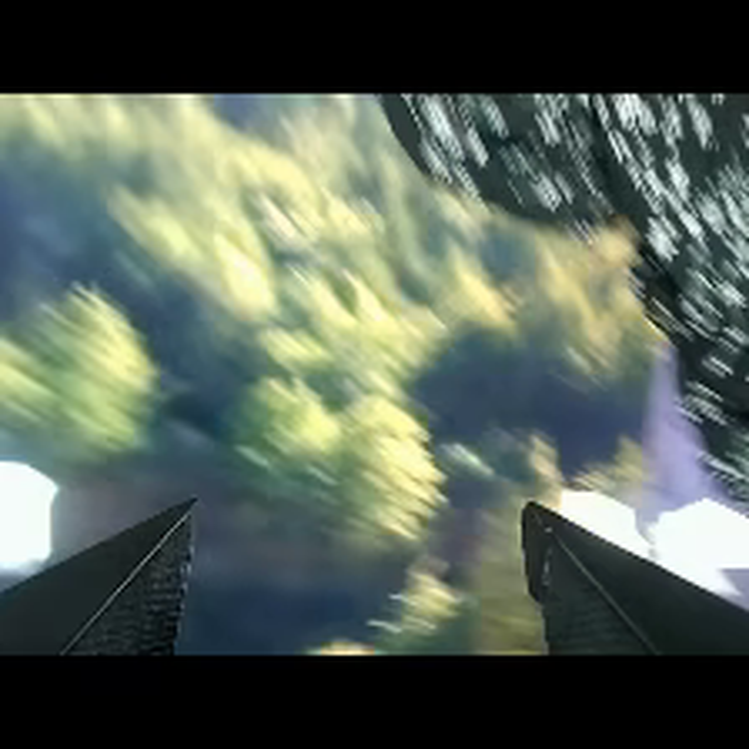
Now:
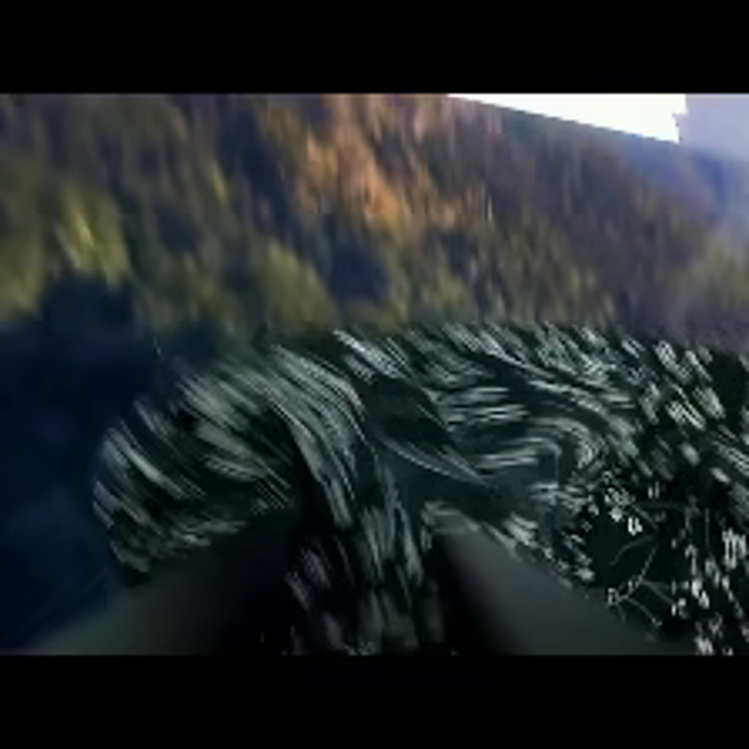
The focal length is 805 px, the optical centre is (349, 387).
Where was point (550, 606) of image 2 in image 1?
on the gripper
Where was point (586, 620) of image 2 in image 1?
on the gripper
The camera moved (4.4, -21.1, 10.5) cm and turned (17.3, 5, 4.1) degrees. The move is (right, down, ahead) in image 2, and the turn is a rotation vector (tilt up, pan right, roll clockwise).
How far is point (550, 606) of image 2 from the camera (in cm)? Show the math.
In image 1: it moves with the camera, so can't triangulate
Estimated depth ≈ 11.9 cm
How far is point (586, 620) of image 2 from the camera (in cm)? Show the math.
In image 1: it moves with the camera, so can't triangulate
Estimated depth ≈ 11.4 cm
